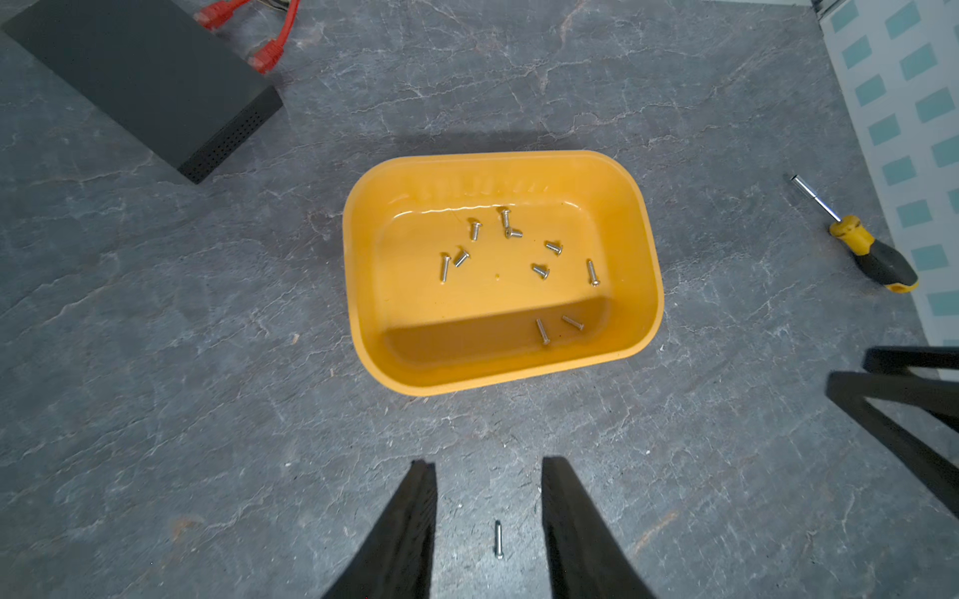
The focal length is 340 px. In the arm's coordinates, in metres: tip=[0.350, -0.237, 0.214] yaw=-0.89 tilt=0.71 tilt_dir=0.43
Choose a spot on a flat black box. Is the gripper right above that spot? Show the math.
Flat black box: pixel (135, 78)
Where the gripper would land: (434, 406)
Error right in the picture ≈ -0.240 m
Error up in the picture ≈ 0.236 m
Picture right, in the arm's axes = (cos(yaw), sin(yaw)) = (cos(-0.89), sin(-0.89)) = (0.629, -0.777)
Picture up, in the arm's axes = (-sin(yaw), cos(yaw)) = (0.777, 0.629)
Move = error right × picture right + error up × picture up = -0.240 × (0.629, -0.777) + 0.236 × (0.777, 0.629) = (0.032, 0.335) m
Target = tip + move = (0.350, -0.237) + (0.032, 0.335) = (0.382, 0.098) m
Length of the move = √(0.032² + 0.335²) = 0.337 m
Lined up (within 0.02 m)? 0.337 ≥ 0.02, so no
